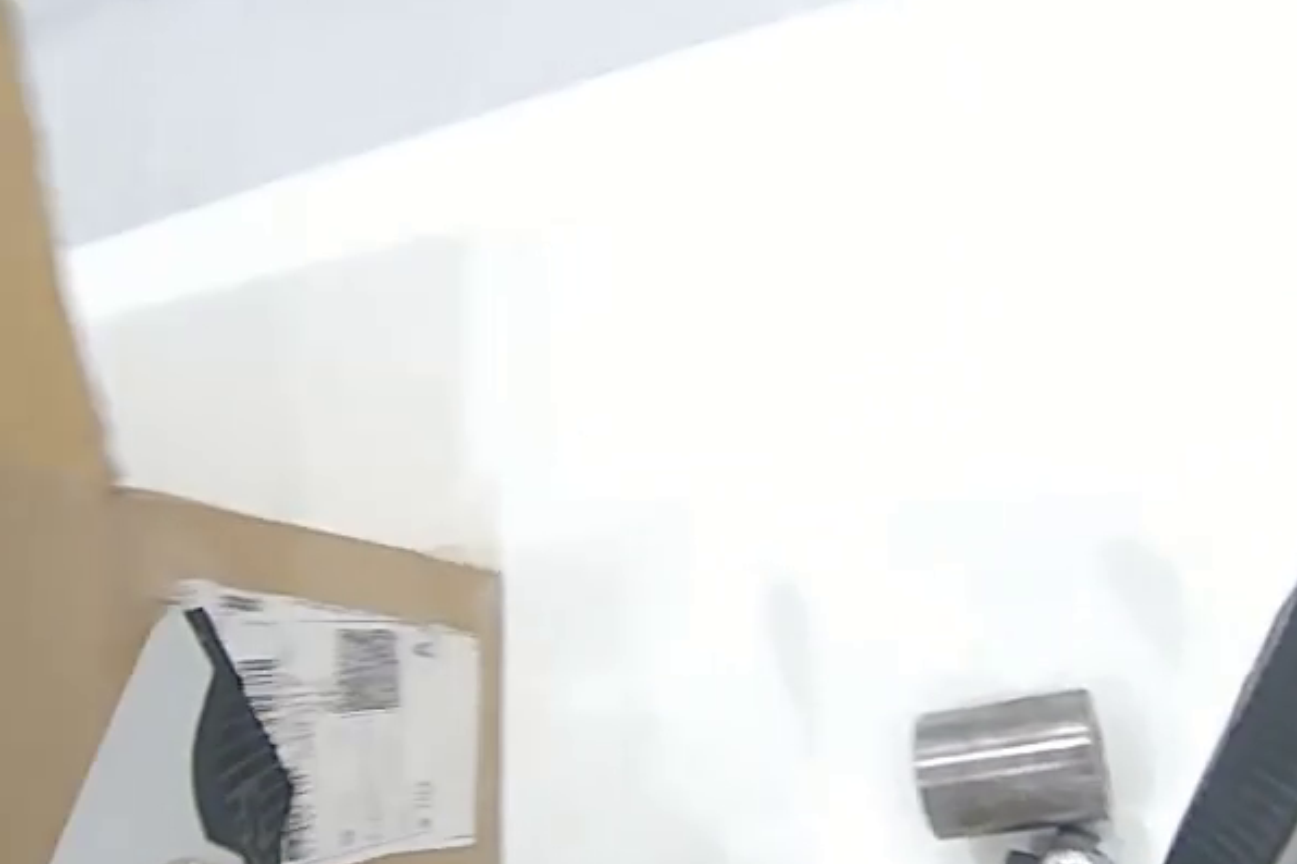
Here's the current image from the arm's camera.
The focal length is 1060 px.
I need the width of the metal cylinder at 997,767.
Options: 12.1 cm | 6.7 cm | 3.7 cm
3.7 cm
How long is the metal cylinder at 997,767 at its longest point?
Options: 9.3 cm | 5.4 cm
5.4 cm
